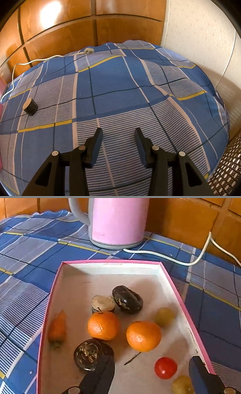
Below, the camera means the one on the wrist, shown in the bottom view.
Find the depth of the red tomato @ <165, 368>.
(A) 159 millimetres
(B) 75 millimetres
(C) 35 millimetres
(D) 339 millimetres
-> (A)
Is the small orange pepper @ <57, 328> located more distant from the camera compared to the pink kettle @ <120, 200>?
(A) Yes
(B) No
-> (B)
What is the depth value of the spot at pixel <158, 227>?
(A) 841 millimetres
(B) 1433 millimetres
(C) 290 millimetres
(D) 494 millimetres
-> (D)
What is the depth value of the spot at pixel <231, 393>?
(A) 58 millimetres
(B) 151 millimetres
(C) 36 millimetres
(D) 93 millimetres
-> (A)
